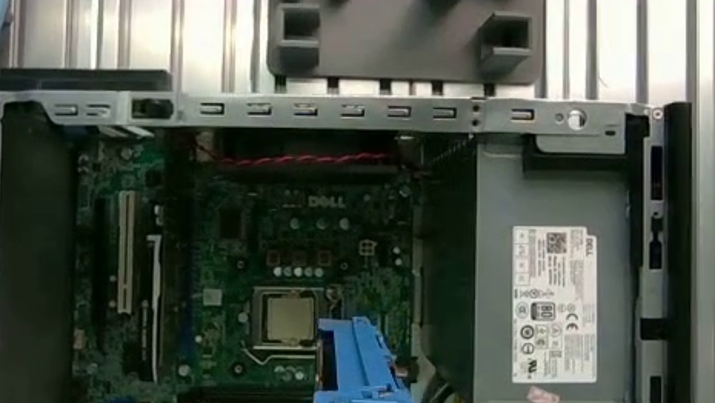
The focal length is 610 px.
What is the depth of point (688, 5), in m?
0.469
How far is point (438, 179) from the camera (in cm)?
39.8
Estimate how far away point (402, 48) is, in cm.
45.5
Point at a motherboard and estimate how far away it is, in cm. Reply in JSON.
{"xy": [212, 263], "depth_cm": 43.9}
